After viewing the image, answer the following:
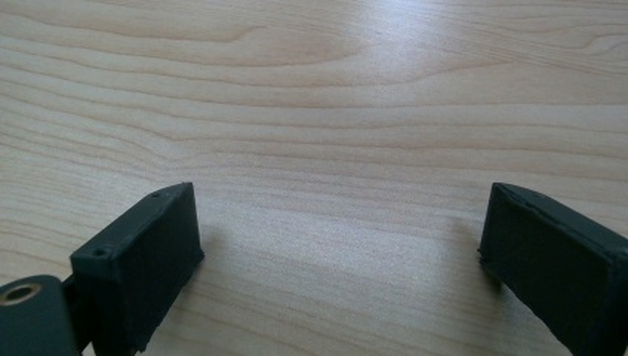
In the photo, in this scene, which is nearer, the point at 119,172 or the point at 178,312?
the point at 178,312

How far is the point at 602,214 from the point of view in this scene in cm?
10.6

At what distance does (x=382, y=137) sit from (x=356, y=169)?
0.018 metres

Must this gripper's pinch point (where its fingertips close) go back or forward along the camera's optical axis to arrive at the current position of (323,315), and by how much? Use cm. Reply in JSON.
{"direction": "back", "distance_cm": 2.0}

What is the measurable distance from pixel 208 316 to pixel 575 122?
0.149 m

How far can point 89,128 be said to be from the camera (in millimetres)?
121

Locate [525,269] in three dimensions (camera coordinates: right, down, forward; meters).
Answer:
(0.044, 0.019, 0.066)

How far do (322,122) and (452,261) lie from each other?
6.6 cm

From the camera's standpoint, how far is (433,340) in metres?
0.089

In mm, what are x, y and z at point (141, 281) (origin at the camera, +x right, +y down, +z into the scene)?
(-34, 20, 63)

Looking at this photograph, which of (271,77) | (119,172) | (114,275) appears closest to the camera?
(114,275)

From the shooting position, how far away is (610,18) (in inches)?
5.92

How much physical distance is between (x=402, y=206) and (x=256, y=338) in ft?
0.197

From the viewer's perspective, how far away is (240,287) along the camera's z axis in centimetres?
9.6

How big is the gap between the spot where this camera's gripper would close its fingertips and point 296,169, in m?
0.017

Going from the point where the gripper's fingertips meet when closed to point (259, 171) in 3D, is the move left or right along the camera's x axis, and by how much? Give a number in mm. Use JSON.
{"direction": "left", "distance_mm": 28}

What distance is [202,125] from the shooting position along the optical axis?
4.81 inches

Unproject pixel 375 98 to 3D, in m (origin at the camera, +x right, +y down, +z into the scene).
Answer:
(0.025, -0.031, 0.128)

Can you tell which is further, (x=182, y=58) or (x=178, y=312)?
(x=182, y=58)

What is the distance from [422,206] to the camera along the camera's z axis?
4.23 inches

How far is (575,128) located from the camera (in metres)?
0.122

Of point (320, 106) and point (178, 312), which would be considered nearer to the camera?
point (178, 312)

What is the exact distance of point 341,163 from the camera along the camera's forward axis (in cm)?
11.5

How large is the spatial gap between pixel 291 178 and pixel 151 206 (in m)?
0.050

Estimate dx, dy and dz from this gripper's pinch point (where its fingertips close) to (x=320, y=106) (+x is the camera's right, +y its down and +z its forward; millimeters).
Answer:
(-6, -35, 14)

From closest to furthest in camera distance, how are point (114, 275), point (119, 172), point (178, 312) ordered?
point (114, 275) → point (178, 312) → point (119, 172)

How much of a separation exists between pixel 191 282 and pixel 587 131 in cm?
15.1
